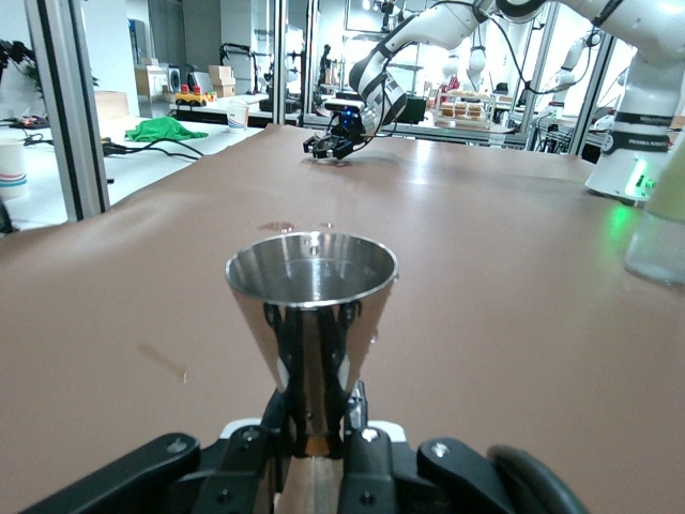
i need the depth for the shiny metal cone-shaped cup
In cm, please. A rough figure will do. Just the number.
10

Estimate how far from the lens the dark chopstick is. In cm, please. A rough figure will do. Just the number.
not found

